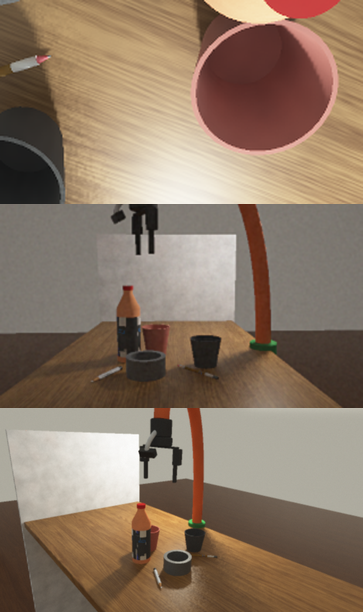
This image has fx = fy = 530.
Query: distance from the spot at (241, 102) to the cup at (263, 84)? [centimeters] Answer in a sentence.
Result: A straight line from the spot at (241, 102) to the cup at (263, 84) would be 2.6 cm long.
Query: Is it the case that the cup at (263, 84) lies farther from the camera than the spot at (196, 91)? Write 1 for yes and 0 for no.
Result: 1
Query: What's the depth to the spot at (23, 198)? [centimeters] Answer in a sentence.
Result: The spot at (23, 198) lies at roughly 40.3 cm from the camera.
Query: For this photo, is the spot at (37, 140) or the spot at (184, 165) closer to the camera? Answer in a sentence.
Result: In the depth comparison of the spot at (37, 140) and the spot at (184, 165), the closer one is the spot at (37, 140).
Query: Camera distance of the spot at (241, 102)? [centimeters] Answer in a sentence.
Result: From the viewpoint of this photo, the spot at (241, 102) is 38.5 cm away.
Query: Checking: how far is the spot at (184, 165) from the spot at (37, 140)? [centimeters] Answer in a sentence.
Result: The spot at (37, 140) lies at a distance from the spot at (184, 165) of about 13.3 cm.
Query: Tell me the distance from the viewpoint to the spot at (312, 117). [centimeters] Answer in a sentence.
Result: In this image, the depth of the spot at (312, 117) is roughly 33.8 cm.
